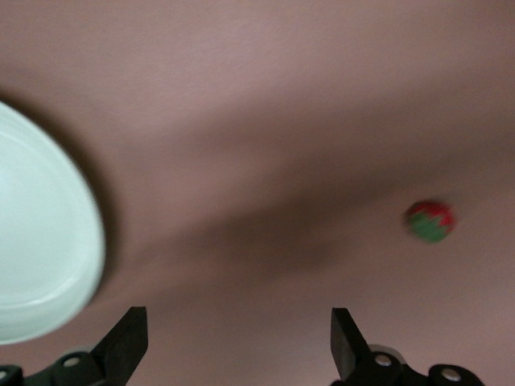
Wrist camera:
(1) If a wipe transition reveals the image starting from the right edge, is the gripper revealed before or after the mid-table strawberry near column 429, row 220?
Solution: after
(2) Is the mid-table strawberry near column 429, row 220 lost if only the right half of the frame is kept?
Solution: no
